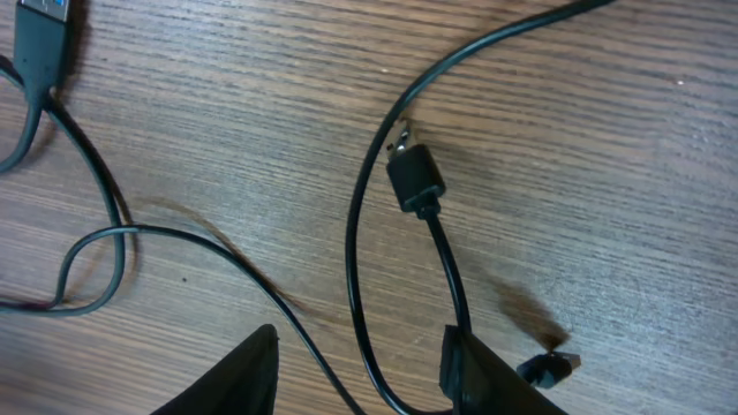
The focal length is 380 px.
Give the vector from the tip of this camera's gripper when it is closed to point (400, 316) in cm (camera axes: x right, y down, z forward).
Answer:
(1.6, 1.4, 7.2)

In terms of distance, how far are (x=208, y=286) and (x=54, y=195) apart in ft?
0.271

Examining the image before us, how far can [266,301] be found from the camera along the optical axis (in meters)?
0.179

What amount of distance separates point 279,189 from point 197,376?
0.145 meters

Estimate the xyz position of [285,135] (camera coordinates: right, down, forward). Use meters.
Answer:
(-0.029, -0.026, 0.137)

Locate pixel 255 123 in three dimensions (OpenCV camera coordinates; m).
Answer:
(-0.040, -0.030, 0.137)

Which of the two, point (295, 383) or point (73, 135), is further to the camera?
point (295, 383)

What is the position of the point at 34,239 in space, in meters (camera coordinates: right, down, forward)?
(-0.172, 0.017, 0.192)

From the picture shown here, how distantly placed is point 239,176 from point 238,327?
0.287ft

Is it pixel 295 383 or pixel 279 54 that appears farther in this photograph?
pixel 295 383

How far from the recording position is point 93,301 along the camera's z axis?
0.677ft

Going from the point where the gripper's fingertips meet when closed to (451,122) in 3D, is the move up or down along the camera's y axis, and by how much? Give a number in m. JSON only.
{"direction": "up", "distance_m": 0.063}

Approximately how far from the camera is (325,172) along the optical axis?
0.462ft

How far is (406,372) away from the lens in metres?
0.183

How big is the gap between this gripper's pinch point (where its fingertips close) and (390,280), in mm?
65

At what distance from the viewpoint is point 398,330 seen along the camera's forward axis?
17.1cm

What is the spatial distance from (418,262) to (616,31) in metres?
0.099

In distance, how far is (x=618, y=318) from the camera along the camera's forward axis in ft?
0.476

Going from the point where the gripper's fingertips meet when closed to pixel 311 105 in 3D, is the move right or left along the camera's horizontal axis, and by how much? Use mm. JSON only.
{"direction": "left", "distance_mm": 18}

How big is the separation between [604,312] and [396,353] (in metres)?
0.090

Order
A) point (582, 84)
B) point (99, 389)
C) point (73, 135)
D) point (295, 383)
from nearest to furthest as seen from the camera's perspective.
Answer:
point (582, 84), point (73, 135), point (295, 383), point (99, 389)

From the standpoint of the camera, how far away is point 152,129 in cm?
14.7

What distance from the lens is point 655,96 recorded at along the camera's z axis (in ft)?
0.355

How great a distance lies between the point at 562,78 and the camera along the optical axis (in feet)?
0.363

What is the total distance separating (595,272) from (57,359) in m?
0.315

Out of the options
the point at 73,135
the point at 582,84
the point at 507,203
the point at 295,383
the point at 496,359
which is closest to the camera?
the point at 496,359

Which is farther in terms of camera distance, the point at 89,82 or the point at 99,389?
the point at 99,389
